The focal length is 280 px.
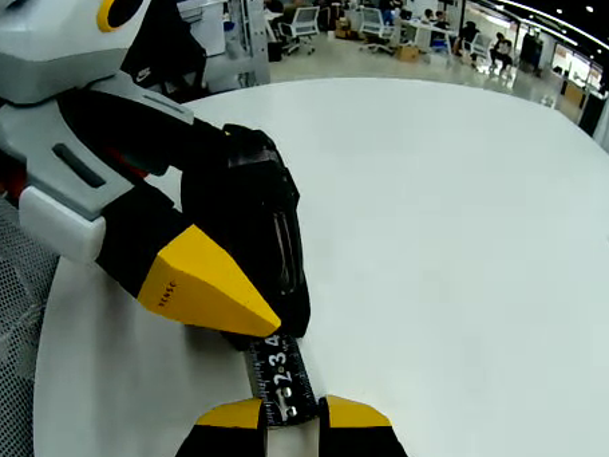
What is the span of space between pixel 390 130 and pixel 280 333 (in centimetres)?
27.1

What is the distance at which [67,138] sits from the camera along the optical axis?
0.083 m

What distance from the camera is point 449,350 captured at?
0.445 feet

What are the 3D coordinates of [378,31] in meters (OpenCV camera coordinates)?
(1.140, -3.051, 3.491)

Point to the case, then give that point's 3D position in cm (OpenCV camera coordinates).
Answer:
[257, 219], at (-1.8, -0.4, 10.8)

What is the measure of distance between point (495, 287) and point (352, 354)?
116 millimetres

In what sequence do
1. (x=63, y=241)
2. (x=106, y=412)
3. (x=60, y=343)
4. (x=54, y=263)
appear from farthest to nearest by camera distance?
1. (x=54, y=263)
2. (x=60, y=343)
3. (x=106, y=412)
4. (x=63, y=241)

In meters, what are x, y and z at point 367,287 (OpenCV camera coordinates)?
(0.038, 0.035, 0.166)

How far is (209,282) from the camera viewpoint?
90mm

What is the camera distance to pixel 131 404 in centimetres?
11.3

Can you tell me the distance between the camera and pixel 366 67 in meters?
3.094

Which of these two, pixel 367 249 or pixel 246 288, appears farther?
pixel 367 249

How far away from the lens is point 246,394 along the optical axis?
4.83 inches

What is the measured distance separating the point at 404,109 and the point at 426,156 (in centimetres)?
13.1

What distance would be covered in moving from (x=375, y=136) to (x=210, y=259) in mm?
258

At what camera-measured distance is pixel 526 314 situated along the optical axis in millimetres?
147

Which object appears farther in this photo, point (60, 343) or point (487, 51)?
point (487, 51)

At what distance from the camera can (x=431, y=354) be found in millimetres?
135
